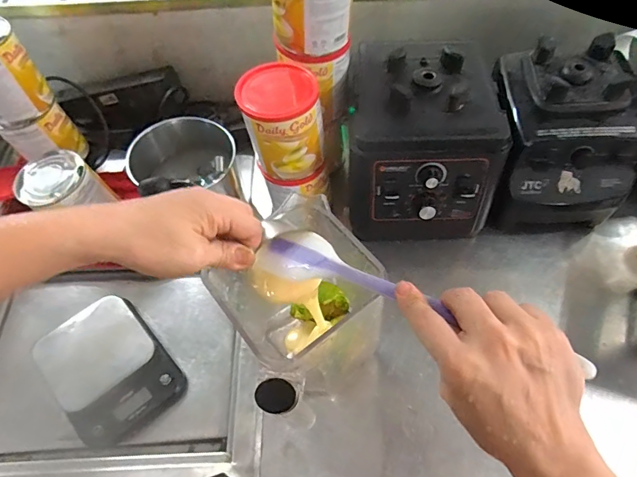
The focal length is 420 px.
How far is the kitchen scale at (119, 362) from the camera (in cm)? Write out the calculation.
Opposite edges: (72, 316), (146, 426)
Real size ≈ 18.7 cm
Size in the image = √((146 - 72)² + (426 - 316)²) = 133 px
Distance = focal length × real size / size in the image = 420 × 18.7 / 133 = 59.1 cm
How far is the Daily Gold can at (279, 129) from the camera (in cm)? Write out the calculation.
Opposite edges: (279, 62), (279, 182)
Real size ≈ 16.2 cm
Size in the image = 182 - 62 = 120 px
Distance = focal length × real size / size in the image = 420 × 16.2 / 120 = 56.7 cm
